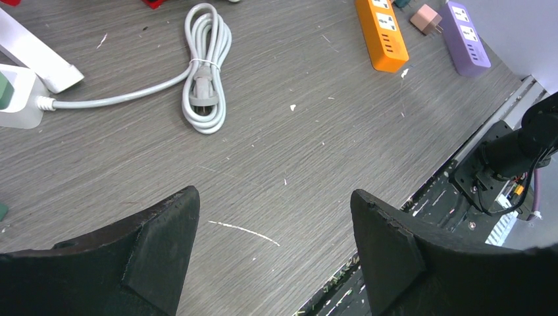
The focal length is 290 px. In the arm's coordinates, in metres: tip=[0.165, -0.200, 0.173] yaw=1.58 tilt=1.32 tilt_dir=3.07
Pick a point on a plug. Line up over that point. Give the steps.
Plug: at (22, 112)
Going straight down, the gripper lands at: (226, 241)
Error right in the picture ≈ -0.194 m
Error up in the picture ≈ 0.097 m
Picture right, in the arm's axes = (cos(yaw), sin(yaw)) = (cos(1.58), sin(1.58)) = (-0.009, 1.000)
Picture up, in the arm's axes = (-sin(yaw), cos(yaw)) = (-1.000, -0.009)
Move = error right · picture right + error up · picture up = -0.194 · (-0.009, 1.000) + 0.097 · (-1.000, -0.009) = (-0.095, -0.195) m
Goal = tip + move = (0.165, -0.200) + (-0.095, -0.195) = (0.070, -0.395) m
Length of the move = √((-0.095)² + (-0.195)²) = 0.217 m
Lined up to begin with (within 0.02 m)? 0.217 ≥ 0.02, so no
